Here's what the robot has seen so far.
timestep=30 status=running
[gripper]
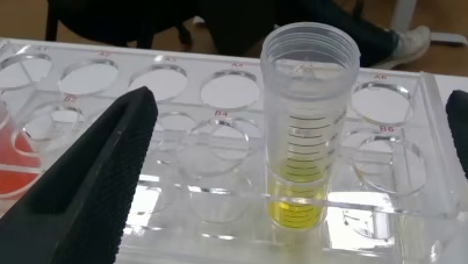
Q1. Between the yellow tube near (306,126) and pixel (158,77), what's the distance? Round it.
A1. approximately 0.10 metres

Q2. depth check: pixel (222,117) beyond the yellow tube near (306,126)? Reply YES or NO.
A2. YES

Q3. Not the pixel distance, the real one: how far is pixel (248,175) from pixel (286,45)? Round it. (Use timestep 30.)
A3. approximately 0.10 metres

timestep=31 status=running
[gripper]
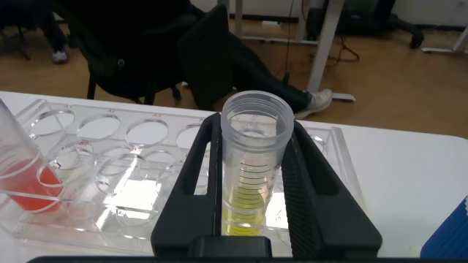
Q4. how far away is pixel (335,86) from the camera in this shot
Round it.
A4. approximately 1.74 metres

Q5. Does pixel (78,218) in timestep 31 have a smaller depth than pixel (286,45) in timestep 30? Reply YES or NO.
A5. NO

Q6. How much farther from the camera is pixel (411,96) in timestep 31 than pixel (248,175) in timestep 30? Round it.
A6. 1.44 metres

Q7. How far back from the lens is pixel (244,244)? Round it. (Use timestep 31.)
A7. approximately 0.08 metres

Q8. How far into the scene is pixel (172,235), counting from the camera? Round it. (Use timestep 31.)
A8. approximately 0.07 metres

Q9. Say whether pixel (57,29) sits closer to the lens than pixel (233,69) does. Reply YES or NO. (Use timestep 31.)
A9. NO

